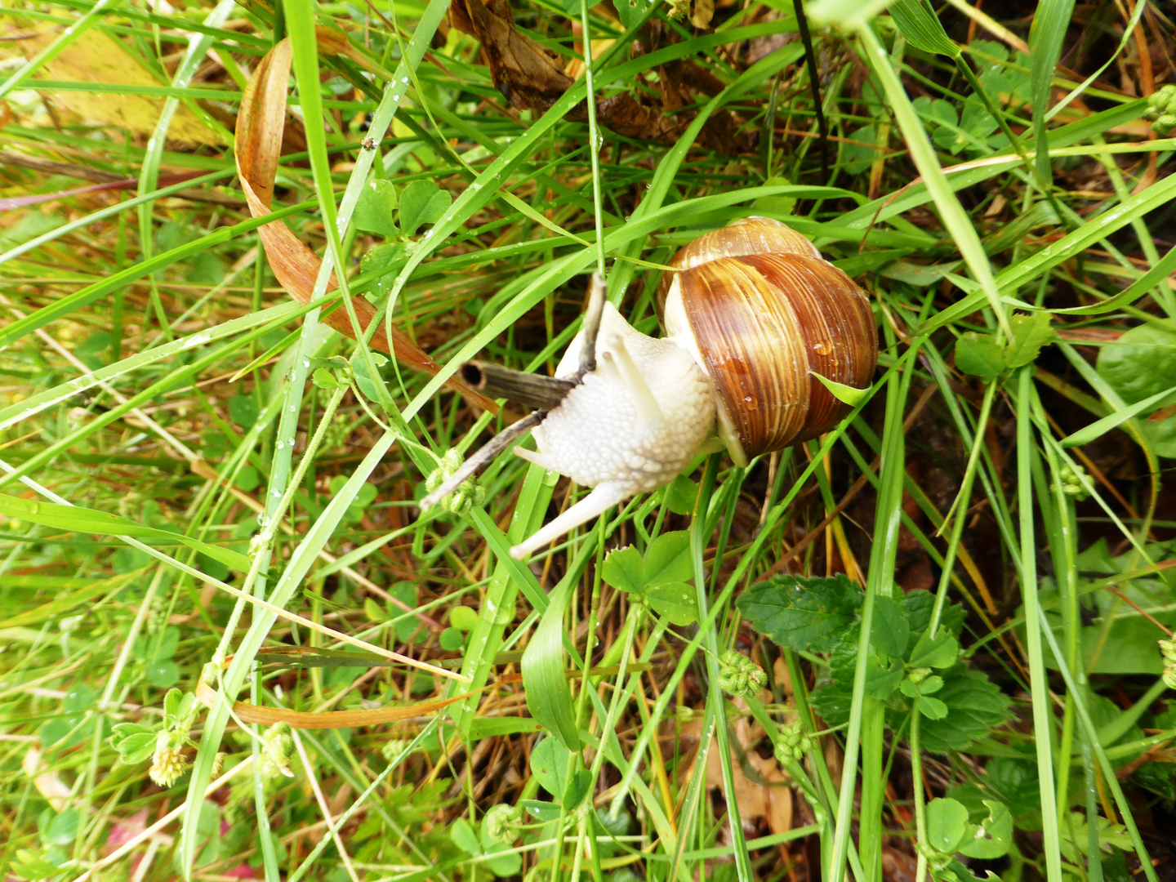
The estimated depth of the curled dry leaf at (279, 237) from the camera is 0.16 metres.
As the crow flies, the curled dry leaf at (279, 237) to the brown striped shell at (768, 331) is 0.10 metres.
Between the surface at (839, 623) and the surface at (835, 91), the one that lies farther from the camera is the surface at (835, 91).
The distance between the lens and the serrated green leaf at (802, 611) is 0.16 metres.
